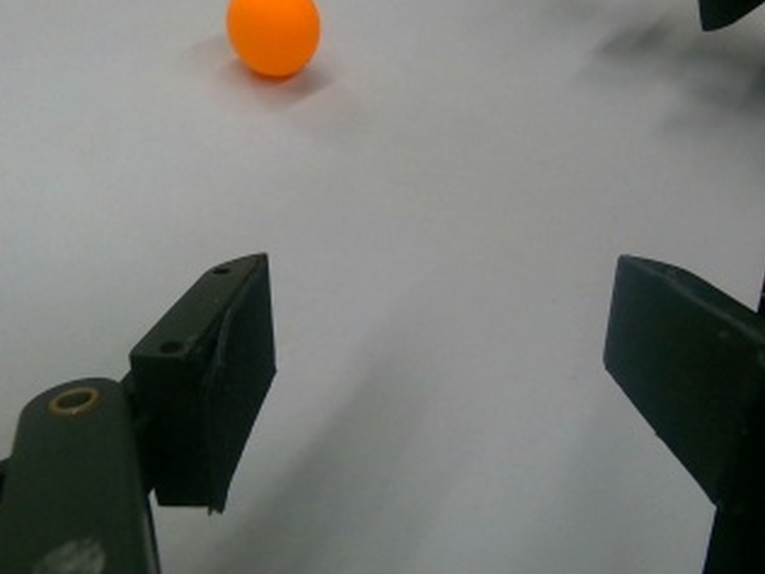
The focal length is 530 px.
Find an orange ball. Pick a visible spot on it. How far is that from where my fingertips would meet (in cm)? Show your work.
Where the fingertips would meet: pixel (435, 313), depth ≈ 11.2 cm
Orange ball: pixel (272, 18), depth ≈ 21.4 cm
Ahead = object depth − fingertip depth = 21.4 − 11.2 = 10.2 cm
Right of the fingertips ≈ -5.7 cm
Down from the fingertips ≈ -11.5 cm
Distance = √(ahead² + right² + down²) = √(10.2² + (-5.7)² + (-11.5)²) = 16.4 cm
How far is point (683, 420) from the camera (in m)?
0.083
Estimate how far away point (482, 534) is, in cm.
13.4
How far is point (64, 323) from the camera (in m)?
0.150
